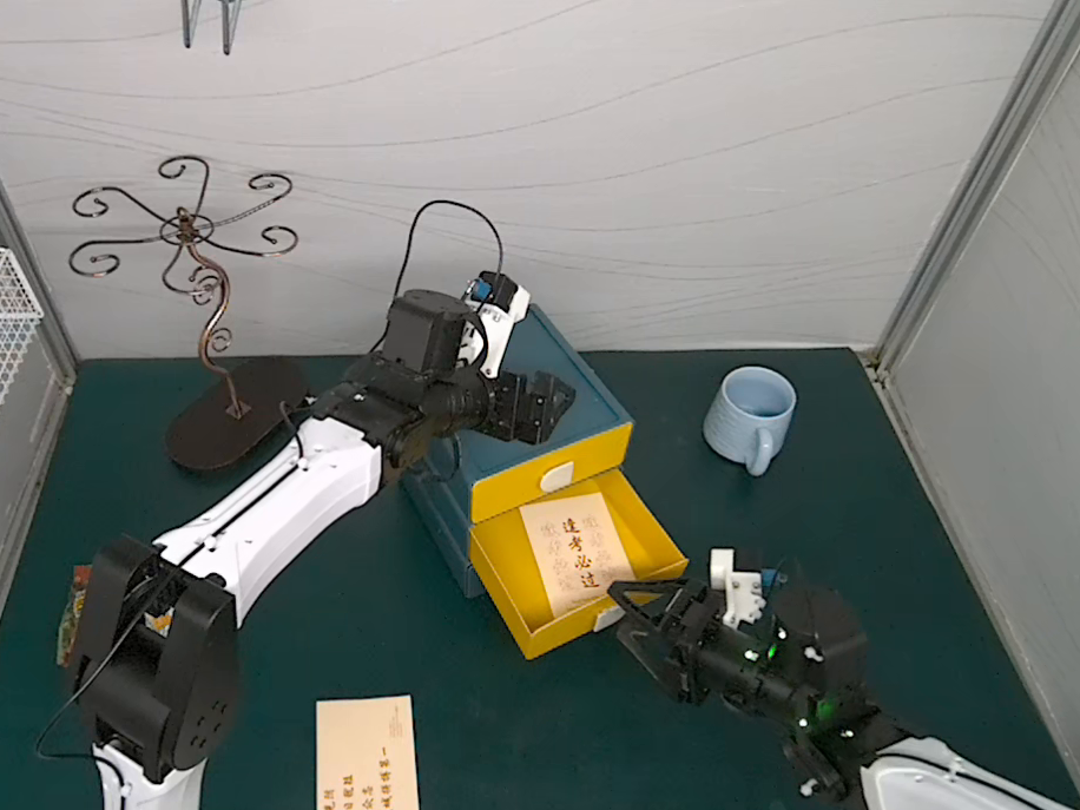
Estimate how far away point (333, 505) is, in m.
0.62
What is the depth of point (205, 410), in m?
1.15
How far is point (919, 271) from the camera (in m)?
1.16
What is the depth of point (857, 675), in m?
0.66
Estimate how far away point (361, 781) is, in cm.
86.0
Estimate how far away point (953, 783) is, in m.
0.57
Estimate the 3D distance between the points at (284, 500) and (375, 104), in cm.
57.2
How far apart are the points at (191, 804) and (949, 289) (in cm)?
109.9
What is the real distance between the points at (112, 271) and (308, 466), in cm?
38.3
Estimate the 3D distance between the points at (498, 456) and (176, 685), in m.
0.41
